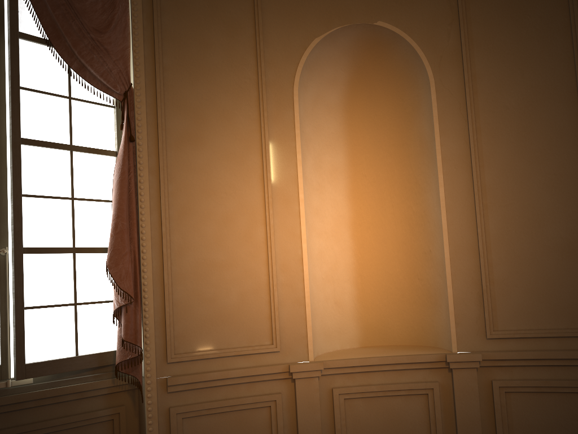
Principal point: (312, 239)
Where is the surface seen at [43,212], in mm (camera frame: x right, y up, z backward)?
(-1548, 161, -2888)

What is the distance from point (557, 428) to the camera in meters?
3.08

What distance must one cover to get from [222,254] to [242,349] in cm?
62

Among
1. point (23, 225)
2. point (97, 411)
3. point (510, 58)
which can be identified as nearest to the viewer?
point (23, 225)

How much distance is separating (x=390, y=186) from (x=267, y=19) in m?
1.45

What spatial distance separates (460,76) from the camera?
3340 millimetres

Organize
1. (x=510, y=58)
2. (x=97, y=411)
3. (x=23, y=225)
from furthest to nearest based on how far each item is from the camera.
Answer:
(x=510, y=58), (x=97, y=411), (x=23, y=225)

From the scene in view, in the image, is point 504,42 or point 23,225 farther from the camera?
point 504,42

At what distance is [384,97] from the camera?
3.80 m

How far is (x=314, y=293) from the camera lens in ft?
11.4

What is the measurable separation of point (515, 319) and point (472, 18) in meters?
2.00

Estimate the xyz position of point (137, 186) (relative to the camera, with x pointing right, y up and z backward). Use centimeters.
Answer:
(-106, 33, -305)

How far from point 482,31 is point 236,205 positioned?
78.7 inches

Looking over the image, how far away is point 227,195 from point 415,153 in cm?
140

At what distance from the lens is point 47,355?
283cm

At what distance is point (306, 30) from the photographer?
342 centimetres

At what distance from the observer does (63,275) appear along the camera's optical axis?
2933 mm

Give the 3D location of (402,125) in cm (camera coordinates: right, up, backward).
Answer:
(67, 85, -372)

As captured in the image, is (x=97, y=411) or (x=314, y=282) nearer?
(x=97, y=411)

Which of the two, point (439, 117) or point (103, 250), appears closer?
point (103, 250)

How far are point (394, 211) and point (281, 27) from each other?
151cm

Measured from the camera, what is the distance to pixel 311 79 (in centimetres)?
363

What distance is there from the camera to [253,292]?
10.6ft
